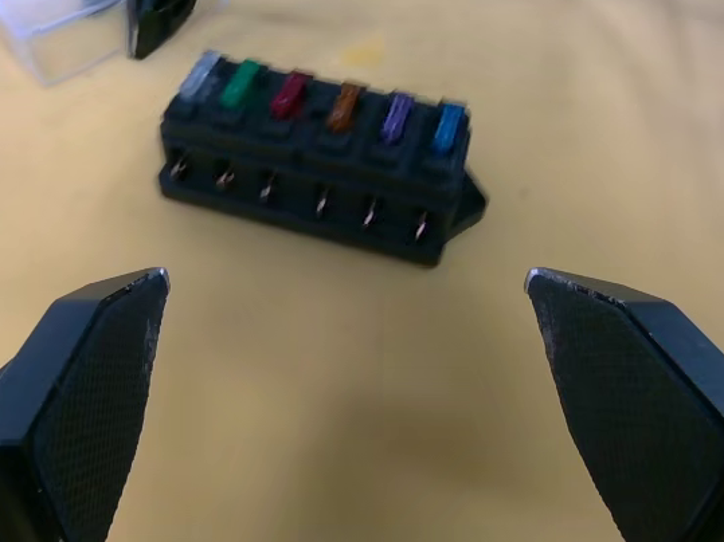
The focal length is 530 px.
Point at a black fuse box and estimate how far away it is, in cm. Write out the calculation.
Pixel: (344, 185)
Endpoints: (166, 112), (484, 196)
Apparent size = √((484 - 166)² + (196 - 112)²) = 329 px
Real size ≈ 10.6 cm
Depth = focal length · real size / apparent size = 530 · 10.6 / 329 = 17.1 cm
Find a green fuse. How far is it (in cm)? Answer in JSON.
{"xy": [237, 90], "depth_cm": 16.6}
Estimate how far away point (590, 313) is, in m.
0.082
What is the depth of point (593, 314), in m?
0.081
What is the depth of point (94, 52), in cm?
21.4
